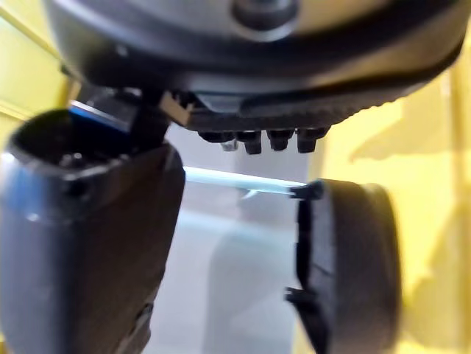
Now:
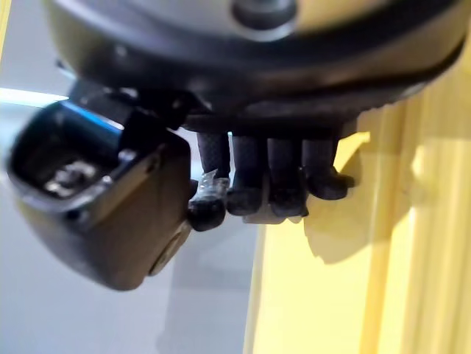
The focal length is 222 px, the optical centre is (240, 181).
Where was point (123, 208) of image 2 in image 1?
on the gripper
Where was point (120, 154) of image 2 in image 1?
moved
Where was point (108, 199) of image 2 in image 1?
on the gripper
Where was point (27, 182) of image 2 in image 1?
on the gripper
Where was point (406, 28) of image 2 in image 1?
on the gripper
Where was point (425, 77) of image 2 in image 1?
on the gripper
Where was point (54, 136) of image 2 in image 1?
on the gripper
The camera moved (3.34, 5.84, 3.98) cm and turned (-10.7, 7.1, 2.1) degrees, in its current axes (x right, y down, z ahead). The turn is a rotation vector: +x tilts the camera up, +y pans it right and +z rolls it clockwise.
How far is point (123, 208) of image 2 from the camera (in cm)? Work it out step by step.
In image 1: it moves with the camera, so can't triangulate
Estimated depth ≈ 5.5 cm
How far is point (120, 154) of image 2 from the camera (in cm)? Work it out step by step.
In image 1: it moved, so can't triangulate
Estimated depth ≈ 5.2 cm
